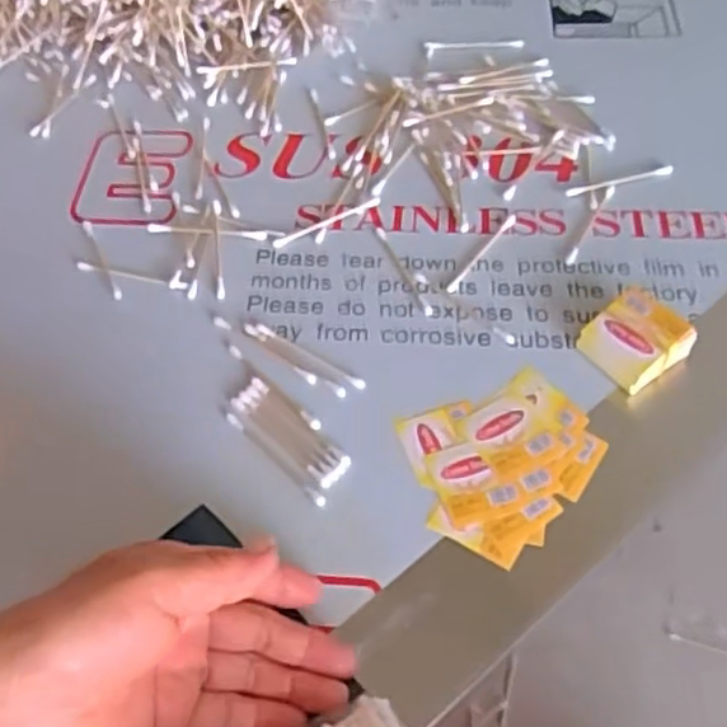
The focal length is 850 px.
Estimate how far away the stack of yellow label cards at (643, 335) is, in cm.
45.4
